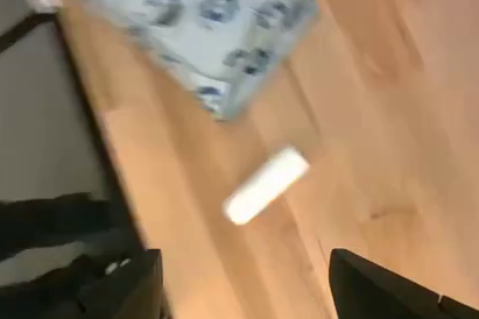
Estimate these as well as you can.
Counting only the direction the gripper points, the short white stick at column 266, row 184 is ahead of the jaw tips by 20 centimetres.
The left/right gap between the gripper fingers and the short white stick at column 266, row 184 measures 3 centimetres right.
